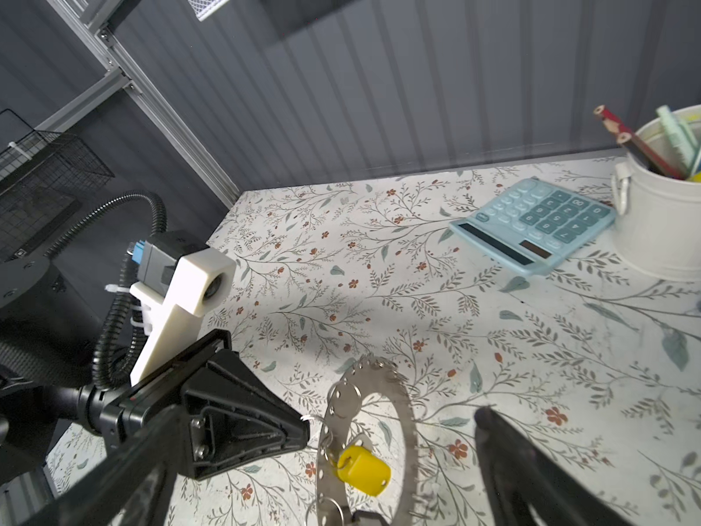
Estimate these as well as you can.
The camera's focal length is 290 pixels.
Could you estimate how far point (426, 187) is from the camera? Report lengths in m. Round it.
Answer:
0.53
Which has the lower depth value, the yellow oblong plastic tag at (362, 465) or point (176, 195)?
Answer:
yellow oblong plastic tag at (362, 465)
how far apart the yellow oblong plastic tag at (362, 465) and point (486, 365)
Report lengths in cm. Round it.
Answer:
20
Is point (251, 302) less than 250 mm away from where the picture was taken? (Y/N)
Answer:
N
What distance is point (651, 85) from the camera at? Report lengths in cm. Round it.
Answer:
37
